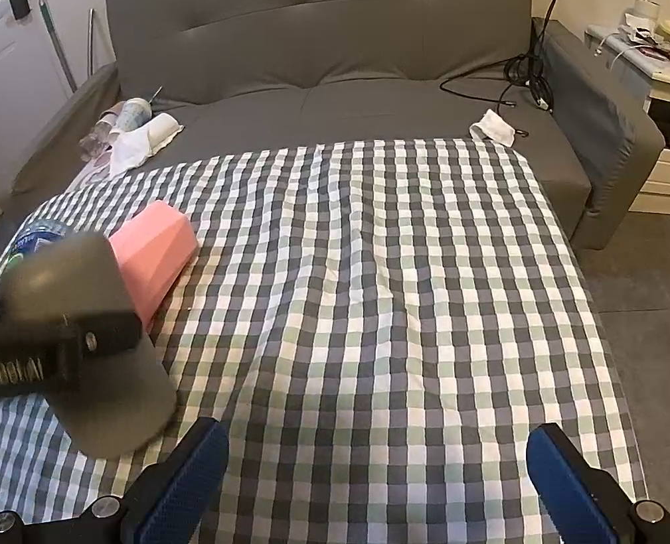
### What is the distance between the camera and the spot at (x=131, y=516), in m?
I'd say 0.065 metres.

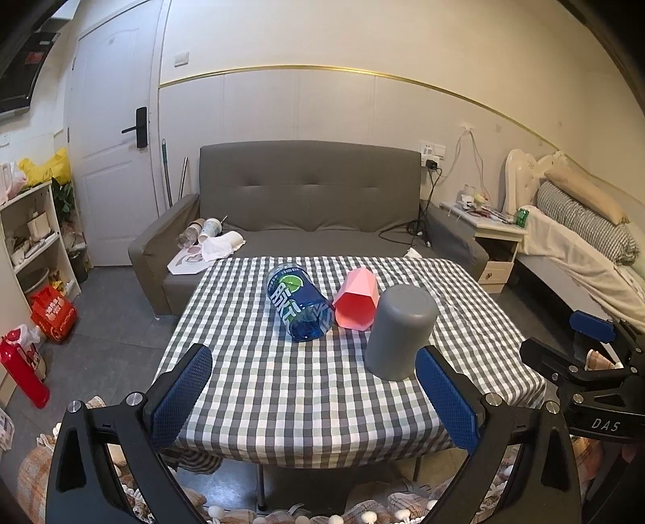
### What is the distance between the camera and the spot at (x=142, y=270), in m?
I'd say 0.763 metres.

